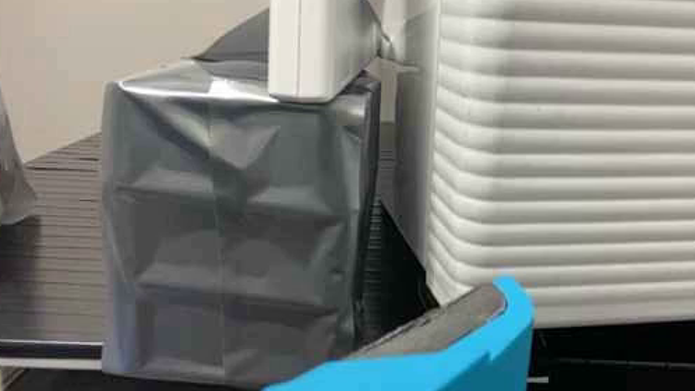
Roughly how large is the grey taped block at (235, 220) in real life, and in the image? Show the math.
True size ≈ 14.4 cm
Endpoints: (229, 384), (244, 24)
Size in the image = √((244 - 229)² + (384 - 24)²) = 360 px
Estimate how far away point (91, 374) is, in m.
0.264
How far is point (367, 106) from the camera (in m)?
0.201
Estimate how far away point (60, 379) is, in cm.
26.2
